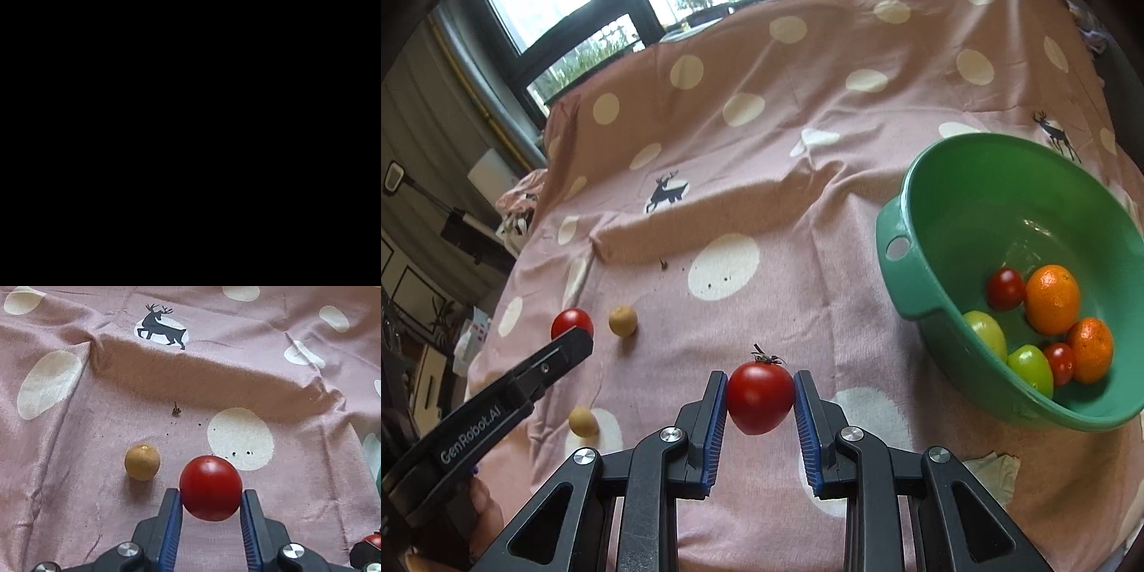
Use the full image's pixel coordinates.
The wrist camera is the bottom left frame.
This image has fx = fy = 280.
the tomato at <210, 494> - width = 27 mm
camera depth of the tomato at <210, 494> = 112 mm
